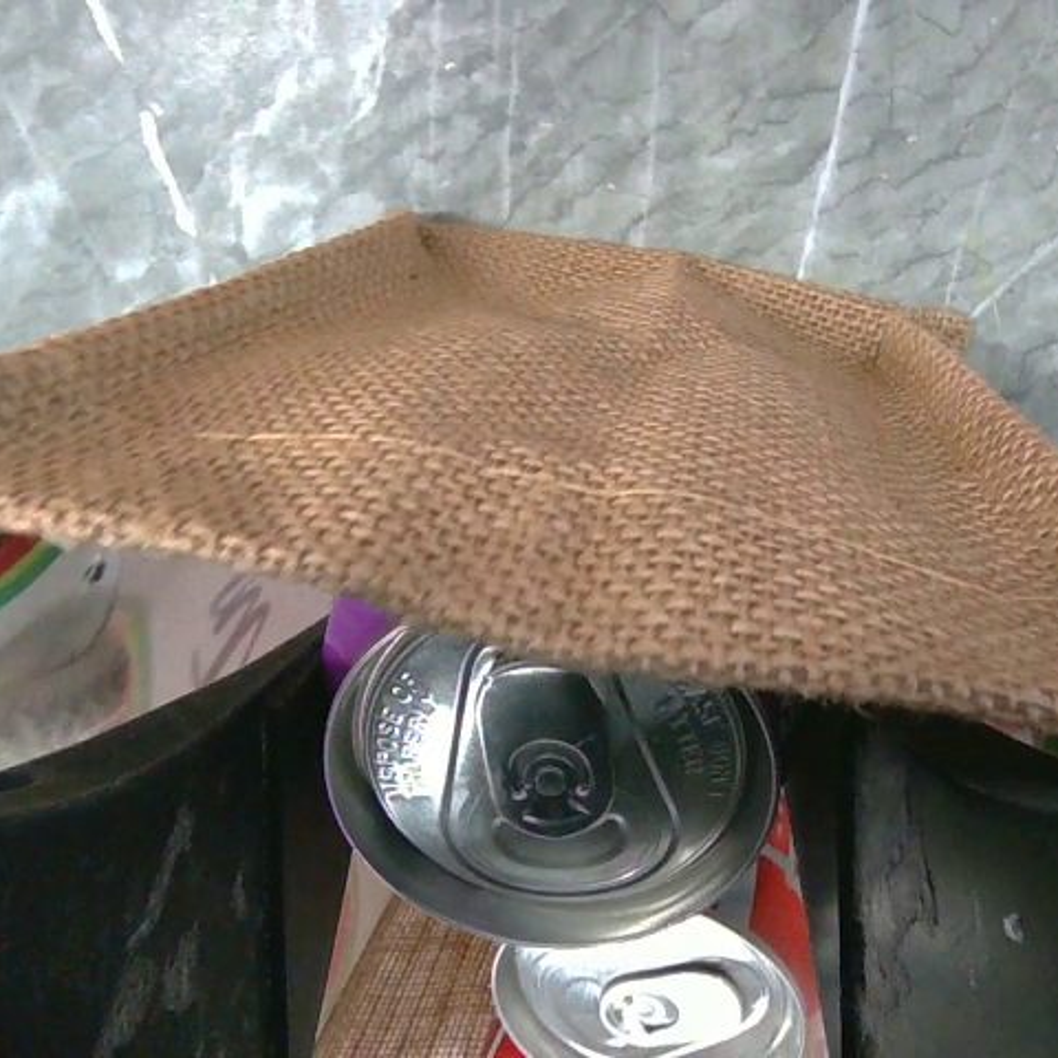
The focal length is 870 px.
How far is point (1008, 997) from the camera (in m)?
0.063
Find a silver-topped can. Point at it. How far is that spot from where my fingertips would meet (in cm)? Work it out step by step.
Where the fingertips would meet: pixel (595, 620), depth ≈ 14.9 cm
Silver-topped can: pixel (536, 803), depth ≈ 10.3 cm
Ahead = object depth − fingertip depth = 10.3 − 14.9 = -4.6 cm
Right of the fingertips ≈ -0.6 cm
Down from the fingertips ≈ 1.7 cm
Straight-line distance = √(ahead² + right² + down²) = √((-4.6)² + (-0.6)² + 1.7²) = 4.9 cm
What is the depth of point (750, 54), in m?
0.188
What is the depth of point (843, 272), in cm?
20.2
